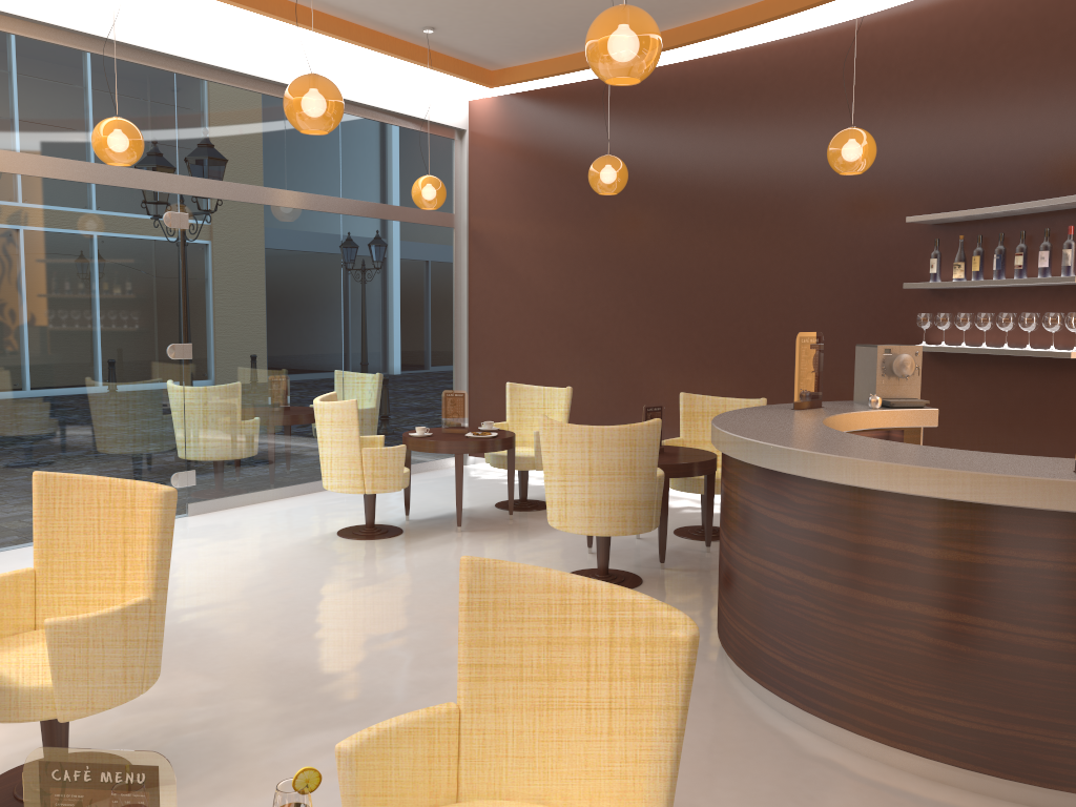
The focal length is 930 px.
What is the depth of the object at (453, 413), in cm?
723.9
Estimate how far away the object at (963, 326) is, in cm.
609.5
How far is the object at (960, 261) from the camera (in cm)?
611.2
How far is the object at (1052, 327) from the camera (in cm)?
547.9
